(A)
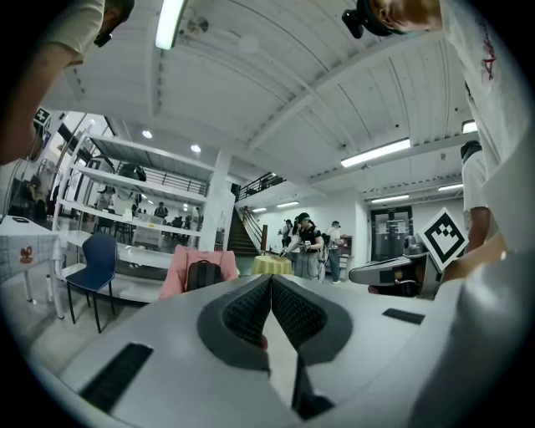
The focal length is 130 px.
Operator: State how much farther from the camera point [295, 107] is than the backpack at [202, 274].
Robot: 0.41 m farther.
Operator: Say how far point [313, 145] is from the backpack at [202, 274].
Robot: Straight line: 2.68 m.
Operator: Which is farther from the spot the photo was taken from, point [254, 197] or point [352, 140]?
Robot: The more distant is point [254, 197].
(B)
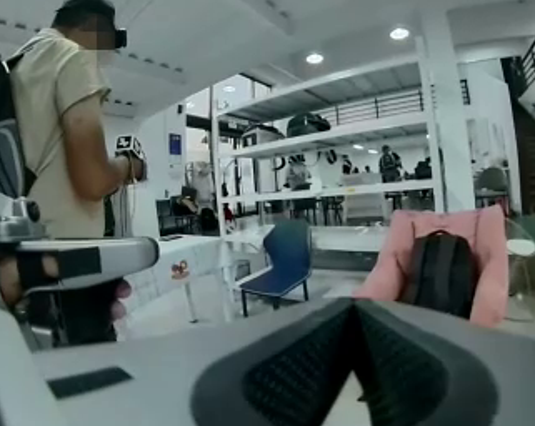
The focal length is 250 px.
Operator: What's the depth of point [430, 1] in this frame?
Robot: The depth is 1.38 m.
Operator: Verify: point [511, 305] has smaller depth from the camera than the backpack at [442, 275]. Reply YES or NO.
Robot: NO.
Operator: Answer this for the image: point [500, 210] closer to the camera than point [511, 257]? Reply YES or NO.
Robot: YES.
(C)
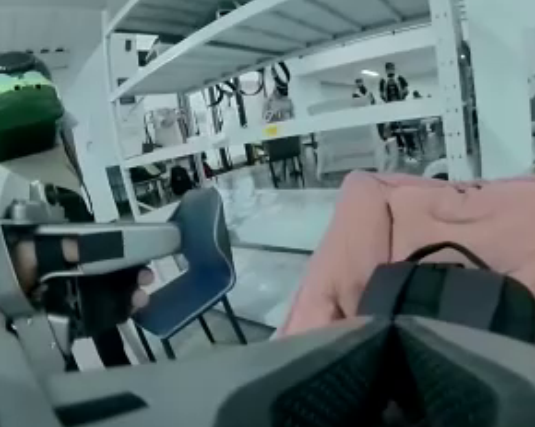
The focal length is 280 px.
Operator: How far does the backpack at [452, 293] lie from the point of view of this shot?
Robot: Maybe 0.31 m.
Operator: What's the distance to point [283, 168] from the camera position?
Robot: Approximately 4.00 m.
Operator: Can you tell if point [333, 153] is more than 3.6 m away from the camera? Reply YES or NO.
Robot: NO.
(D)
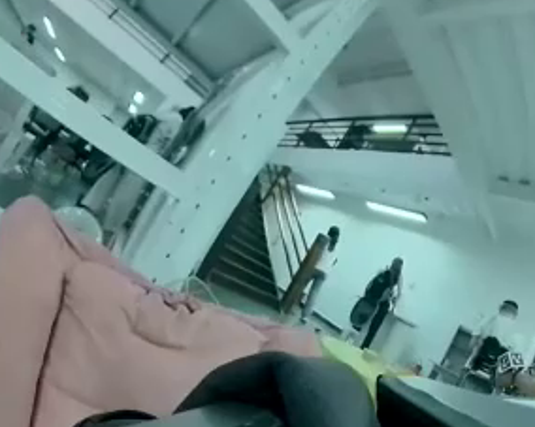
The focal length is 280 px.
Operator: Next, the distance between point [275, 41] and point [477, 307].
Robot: My estimate is 3.80 m.
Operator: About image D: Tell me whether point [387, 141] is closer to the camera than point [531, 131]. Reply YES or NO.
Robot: NO.
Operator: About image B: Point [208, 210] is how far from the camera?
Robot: Maybe 6.28 m.
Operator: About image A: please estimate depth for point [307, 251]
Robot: Around 1.92 m.
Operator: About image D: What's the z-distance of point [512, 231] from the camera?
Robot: Estimated at 2.91 m.
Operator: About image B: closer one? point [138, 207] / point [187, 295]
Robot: The nearer one is point [187, 295].
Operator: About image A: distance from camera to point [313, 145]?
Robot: 2.26 m.
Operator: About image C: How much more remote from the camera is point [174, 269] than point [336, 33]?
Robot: Approximately 1.29 m.
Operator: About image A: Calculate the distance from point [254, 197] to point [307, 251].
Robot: Close to 4.33 m.
